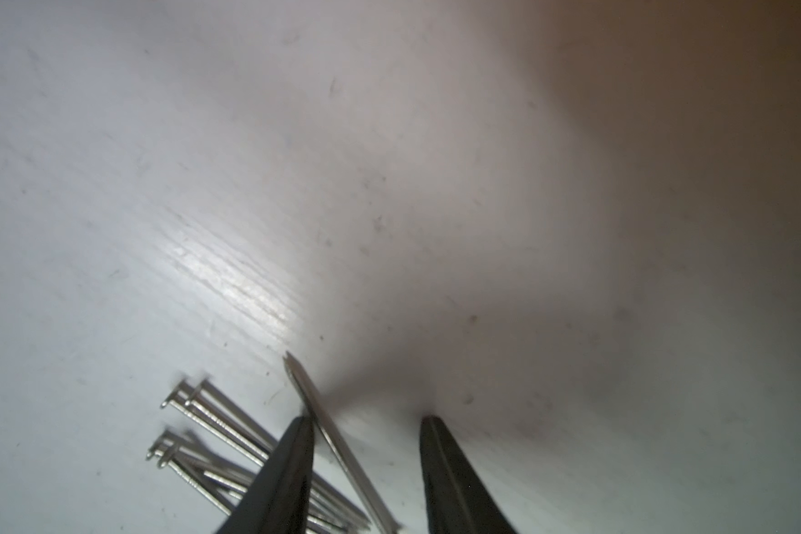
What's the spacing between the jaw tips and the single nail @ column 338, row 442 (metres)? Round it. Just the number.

0.01

